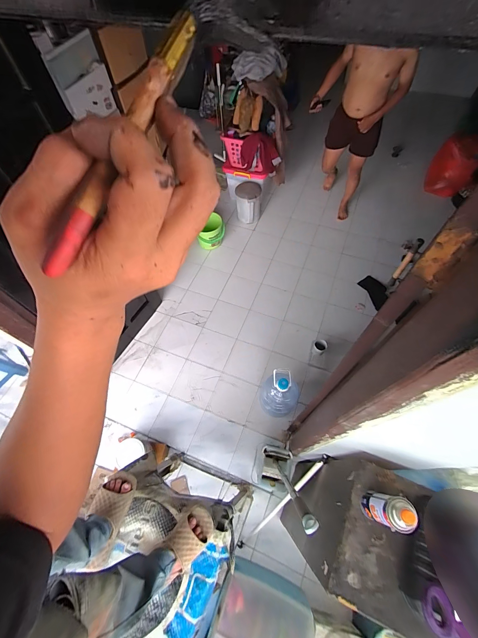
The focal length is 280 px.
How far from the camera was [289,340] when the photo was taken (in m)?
2.228

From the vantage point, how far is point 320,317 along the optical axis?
2.335 meters

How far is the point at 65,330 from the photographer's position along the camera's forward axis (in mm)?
167

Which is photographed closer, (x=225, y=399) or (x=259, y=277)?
(x=225, y=399)

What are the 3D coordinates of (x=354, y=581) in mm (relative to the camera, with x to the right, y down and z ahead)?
(295, 672, 715)

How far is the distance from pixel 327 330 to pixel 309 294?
38.1 cm

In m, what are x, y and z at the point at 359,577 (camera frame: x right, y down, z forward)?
(0.312, 0.669, 0.724)

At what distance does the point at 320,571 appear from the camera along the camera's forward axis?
0.786 m

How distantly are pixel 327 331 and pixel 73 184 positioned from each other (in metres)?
2.315

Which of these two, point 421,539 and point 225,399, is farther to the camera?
point 225,399

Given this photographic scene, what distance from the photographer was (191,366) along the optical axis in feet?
7.119

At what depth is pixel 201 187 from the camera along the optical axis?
0.124 meters

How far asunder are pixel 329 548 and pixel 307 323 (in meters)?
1.602

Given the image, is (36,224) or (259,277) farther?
(259,277)

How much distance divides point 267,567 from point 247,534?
0.258 m

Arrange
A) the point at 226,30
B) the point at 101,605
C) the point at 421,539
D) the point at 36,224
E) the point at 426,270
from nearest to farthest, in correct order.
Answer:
1. the point at 36,224
2. the point at 226,30
3. the point at 426,270
4. the point at 101,605
5. the point at 421,539

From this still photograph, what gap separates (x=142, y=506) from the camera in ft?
3.142

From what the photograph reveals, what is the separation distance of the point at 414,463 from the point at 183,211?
3.159 ft

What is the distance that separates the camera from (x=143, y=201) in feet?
0.364

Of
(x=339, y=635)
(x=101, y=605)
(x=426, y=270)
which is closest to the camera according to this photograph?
(x=426, y=270)

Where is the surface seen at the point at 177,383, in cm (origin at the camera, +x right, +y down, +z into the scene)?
(-46.3, 48.4, 210.1)

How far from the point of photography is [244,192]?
2.684 m

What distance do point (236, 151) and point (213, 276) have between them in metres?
1.148
